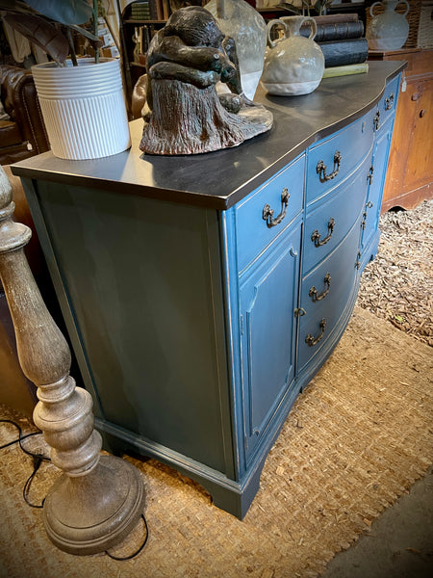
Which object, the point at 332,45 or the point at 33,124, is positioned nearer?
the point at 332,45

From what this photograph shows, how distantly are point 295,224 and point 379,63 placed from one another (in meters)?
1.40

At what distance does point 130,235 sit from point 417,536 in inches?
42.0

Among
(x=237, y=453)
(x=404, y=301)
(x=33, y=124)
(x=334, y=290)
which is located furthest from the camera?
(x=33, y=124)

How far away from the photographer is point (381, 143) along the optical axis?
77.9 inches

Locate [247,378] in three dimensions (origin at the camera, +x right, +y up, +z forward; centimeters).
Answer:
(7, -21, 103)

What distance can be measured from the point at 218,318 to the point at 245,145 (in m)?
0.40

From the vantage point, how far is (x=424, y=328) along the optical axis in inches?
75.2

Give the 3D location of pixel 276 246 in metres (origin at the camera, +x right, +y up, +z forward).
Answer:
(0.14, 0.10, 1.03)

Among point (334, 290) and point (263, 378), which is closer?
point (263, 378)

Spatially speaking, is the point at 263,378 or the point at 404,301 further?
the point at 404,301

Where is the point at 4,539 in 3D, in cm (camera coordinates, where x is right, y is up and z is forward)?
(-57, -68, 118)

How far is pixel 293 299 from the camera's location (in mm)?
1256

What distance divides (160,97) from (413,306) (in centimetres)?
161

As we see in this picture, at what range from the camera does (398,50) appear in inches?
86.9

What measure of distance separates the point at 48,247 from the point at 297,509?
0.97 m

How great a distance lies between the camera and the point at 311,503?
1.24 m

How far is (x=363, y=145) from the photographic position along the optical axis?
4.94 feet

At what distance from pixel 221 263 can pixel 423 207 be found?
8.54 ft

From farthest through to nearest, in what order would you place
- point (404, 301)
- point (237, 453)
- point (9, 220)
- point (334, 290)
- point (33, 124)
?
point (33, 124)
point (404, 301)
point (334, 290)
point (237, 453)
point (9, 220)

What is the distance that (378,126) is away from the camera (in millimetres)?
1803

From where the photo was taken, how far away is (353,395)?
1.58m

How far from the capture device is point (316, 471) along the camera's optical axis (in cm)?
133
